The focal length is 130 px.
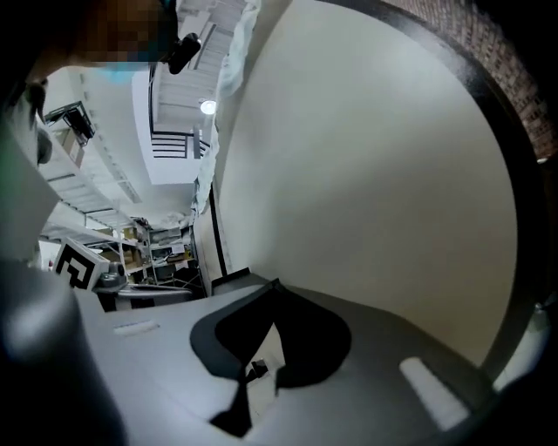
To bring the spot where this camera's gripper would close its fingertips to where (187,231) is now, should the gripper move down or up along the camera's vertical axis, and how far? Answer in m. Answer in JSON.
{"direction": "down", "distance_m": 0.210}

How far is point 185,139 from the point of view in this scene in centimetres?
255.7

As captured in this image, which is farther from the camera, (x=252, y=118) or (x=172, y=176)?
(x=172, y=176)

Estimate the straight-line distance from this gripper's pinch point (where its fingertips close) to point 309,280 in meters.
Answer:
0.051

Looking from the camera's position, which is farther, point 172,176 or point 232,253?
point 172,176

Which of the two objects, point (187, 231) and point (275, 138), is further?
point (187, 231)

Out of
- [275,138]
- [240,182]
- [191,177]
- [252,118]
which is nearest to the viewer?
[275,138]

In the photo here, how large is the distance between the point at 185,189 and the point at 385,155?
3.099 meters

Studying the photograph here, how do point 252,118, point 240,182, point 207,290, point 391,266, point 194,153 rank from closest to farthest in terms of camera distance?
point 391,266 → point 252,118 → point 240,182 → point 207,290 → point 194,153

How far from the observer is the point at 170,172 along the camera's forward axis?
206.0cm

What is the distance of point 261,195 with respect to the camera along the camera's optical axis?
20.1cm

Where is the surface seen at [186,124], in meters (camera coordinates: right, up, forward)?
(-2.755, 2.951, 2.978)

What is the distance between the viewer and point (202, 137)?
10.246 ft

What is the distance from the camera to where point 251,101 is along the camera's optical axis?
18.1 cm

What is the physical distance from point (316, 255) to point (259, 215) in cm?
13.2

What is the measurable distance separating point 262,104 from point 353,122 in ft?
0.498

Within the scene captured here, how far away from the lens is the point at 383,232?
2.57 inches

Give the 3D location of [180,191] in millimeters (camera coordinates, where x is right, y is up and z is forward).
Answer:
(-2019, 620, 2349)

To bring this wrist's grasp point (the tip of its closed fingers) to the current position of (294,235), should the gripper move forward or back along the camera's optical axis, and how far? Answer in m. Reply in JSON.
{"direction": "forward", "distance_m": 0.039}

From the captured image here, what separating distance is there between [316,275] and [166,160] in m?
3.231

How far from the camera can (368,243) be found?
0.074m

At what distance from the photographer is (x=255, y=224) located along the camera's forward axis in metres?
0.251

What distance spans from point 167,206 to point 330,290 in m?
3.695

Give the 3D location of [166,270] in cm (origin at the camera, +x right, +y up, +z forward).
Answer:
(-261.4, -118.7, 248.0)

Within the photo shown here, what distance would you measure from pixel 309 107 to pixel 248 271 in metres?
0.355

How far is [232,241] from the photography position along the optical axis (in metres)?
0.550

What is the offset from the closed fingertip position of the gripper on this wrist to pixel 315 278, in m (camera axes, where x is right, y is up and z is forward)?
(0.046, -0.006, 0.018)
